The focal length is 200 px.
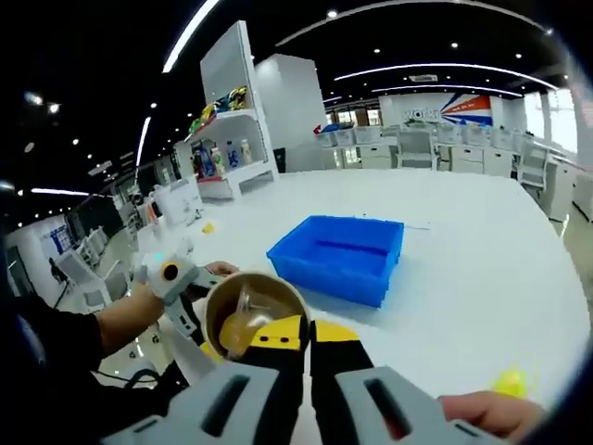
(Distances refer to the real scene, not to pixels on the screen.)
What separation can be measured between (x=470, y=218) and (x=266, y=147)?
3.960ft

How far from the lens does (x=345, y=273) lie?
0.894 ft

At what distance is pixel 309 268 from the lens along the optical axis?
0.313 m

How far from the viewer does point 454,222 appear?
1.383 ft

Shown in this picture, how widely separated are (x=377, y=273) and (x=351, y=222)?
0.125 m

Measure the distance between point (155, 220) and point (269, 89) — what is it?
260.7cm

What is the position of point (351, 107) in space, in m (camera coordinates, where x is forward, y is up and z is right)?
(5.631, 3.920, 1.533)

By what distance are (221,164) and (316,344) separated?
4.050 feet

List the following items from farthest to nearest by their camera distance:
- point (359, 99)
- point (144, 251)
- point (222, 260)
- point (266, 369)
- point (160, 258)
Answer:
point (359, 99) → point (144, 251) → point (222, 260) → point (160, 258) → point (266, 369)

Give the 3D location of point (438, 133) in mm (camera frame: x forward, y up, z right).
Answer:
(1673, 1016, 1507)

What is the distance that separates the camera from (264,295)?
0.429ft

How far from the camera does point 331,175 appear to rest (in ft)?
3.682

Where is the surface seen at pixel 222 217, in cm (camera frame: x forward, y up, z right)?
(88.8, 2.8, -40.4)

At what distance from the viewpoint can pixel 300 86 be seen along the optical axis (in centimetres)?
275.0

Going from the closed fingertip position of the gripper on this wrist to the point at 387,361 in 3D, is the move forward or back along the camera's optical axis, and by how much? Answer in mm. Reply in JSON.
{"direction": "forward", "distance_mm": 66}

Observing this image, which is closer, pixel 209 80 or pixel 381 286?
pixel 381 286

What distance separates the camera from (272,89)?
2.538m

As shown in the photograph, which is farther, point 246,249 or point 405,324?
point 246,249

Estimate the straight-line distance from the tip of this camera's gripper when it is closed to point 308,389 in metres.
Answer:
0.167

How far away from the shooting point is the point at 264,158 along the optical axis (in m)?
1.268

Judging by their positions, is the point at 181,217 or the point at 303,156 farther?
the point at 303,156

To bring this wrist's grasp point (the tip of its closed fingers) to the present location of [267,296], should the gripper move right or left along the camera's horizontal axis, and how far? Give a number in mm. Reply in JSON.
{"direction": "left", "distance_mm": 39}

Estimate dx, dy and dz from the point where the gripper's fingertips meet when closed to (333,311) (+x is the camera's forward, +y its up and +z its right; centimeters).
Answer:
(17.3, -9.1, 3.4)

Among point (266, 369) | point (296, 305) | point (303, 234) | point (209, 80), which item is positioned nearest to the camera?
point (266, 369)

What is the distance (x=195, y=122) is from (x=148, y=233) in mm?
937

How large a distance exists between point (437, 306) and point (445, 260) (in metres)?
0.124

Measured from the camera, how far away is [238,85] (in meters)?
1.087
